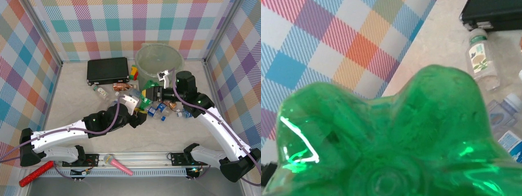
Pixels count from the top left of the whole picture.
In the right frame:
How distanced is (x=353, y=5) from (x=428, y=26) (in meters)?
0.245

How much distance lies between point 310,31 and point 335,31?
3.02 inches

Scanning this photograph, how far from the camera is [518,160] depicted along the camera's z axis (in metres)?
0.317

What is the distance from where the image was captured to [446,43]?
0.640 metres

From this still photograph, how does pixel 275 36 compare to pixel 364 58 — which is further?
pixel 364 58

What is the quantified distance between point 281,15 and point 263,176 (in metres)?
0.617

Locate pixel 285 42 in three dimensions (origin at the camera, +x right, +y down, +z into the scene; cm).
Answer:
(-30.0, -15.7, 64.8)

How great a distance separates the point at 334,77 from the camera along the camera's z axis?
0.743 metres

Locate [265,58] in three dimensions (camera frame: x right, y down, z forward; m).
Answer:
(-0.352, -0.111, 0.634)

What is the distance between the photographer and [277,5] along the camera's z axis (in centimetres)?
61.5

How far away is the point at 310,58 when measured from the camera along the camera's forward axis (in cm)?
69.0

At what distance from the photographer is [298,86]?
2.280ft

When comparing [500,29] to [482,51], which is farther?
[500,29]

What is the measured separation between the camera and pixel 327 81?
2.411 ft

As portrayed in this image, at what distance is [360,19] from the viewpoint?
0.732 meters

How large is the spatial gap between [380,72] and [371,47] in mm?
94
